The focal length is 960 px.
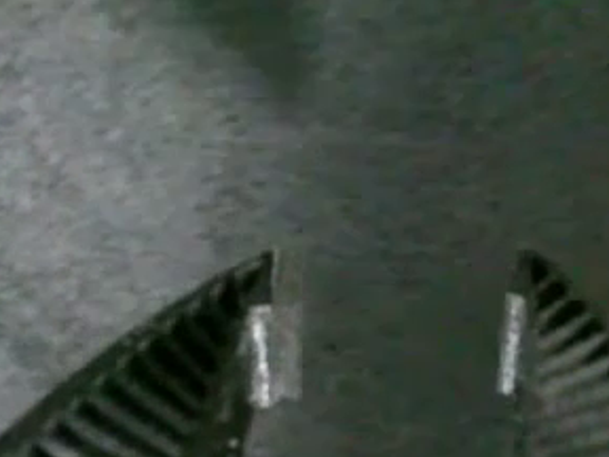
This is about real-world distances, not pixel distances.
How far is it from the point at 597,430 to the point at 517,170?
5.4cm

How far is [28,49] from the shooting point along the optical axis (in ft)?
0.426

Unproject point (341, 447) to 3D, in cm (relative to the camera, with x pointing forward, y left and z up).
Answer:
(16.5, -0.6, -3.7)

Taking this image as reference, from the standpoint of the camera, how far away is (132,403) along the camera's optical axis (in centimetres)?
10.1

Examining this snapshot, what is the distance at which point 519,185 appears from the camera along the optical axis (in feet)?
0.473

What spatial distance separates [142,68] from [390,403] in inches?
2.72

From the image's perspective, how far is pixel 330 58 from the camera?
133 millimetres

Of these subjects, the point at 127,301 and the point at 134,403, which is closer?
the point at 134,403

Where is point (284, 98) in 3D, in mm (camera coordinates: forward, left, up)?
(136, 3, 18)

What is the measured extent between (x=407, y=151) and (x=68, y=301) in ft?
0.183

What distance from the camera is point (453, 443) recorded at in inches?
6.55

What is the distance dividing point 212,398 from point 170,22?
0.174 ft

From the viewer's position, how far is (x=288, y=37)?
132 millimetres

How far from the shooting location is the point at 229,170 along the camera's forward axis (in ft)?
0.460

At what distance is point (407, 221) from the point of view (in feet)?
0.478

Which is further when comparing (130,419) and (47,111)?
(47,111)

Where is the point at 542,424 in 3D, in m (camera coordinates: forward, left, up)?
(0.100, -0.024, -0.020)

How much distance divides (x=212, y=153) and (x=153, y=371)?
0.043 meters

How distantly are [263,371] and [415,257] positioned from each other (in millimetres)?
38

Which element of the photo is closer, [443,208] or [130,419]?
[130,419]

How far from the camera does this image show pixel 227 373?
108mm
